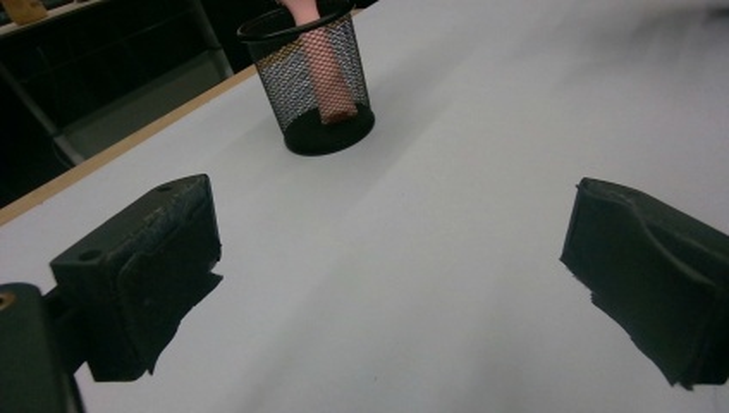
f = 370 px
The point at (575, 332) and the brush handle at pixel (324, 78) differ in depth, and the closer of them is the point at (575, 332).
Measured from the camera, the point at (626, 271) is 2.8 in away.
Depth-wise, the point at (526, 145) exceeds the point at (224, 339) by 2.8 in.
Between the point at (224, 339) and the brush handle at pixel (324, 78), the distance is 7.5 in.
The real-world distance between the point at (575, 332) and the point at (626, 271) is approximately 4.0 in.
